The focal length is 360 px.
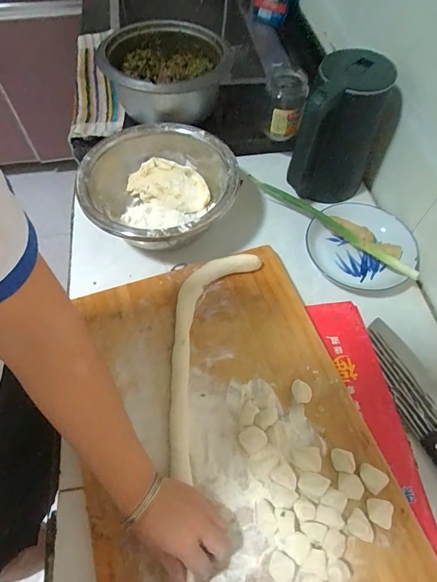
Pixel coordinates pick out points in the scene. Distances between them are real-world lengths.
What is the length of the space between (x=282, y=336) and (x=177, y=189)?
1.145ft

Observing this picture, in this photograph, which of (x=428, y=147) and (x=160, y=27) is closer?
(x=428, y=147)

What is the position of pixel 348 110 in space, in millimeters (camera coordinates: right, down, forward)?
(216, -299, 589)

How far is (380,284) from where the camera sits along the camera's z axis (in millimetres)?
597

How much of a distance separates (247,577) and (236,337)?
289 mm

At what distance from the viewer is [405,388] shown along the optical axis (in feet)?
1.731

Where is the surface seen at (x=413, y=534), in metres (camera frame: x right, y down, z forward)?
(0.229, 0.286, 0.418)

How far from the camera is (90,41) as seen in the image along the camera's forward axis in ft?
3.052

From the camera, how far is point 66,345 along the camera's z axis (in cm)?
30.8

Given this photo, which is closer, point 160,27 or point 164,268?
point 164,268

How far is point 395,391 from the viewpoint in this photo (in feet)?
1.724

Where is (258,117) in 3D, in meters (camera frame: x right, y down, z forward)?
(0.083, -0.362, 0.742)

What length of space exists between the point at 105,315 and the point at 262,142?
0.500m

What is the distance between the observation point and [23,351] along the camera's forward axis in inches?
12.16

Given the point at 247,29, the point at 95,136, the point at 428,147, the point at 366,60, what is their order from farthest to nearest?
the point at 247,29 > the point at 95,136 > the point at 428,147 > the point at 366,60

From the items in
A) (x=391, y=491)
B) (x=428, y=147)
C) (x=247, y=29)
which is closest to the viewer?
(x=391, y=491)

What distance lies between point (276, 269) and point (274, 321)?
10.1 cm

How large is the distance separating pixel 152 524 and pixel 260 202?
57.8 cm

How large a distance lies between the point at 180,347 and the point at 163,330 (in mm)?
50

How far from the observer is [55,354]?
0.310 m

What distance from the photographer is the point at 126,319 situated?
0.567m

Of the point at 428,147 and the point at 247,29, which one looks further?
the point at 247,29

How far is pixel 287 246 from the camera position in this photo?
66.7 cm
